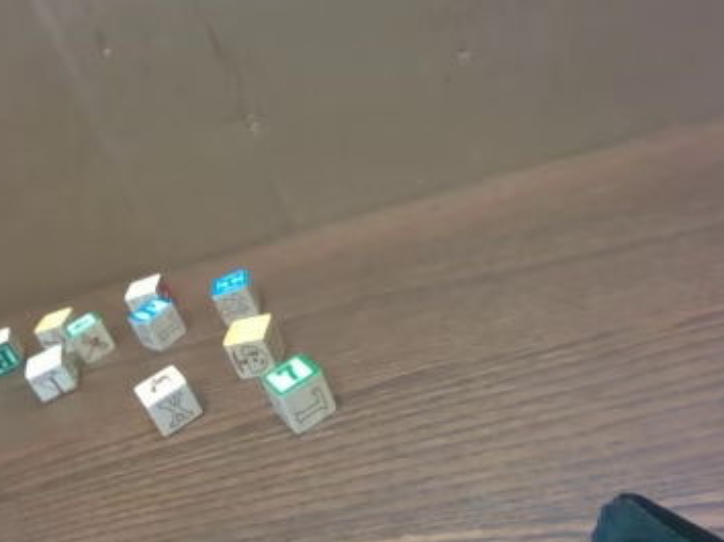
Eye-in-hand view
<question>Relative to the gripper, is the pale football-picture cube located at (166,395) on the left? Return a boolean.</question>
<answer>true</answer>
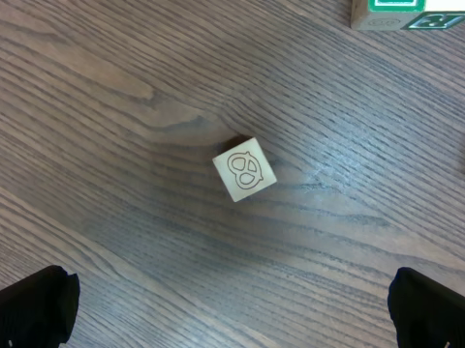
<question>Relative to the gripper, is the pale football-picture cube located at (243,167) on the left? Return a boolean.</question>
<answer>false</answer>
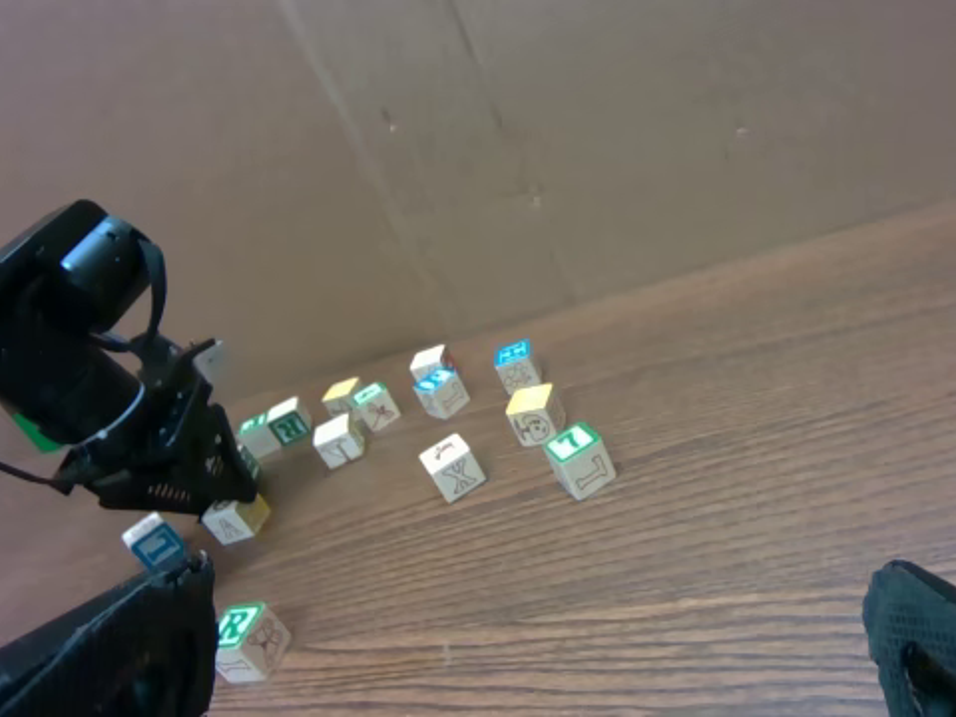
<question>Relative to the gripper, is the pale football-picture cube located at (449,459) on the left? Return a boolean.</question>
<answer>true</answer>
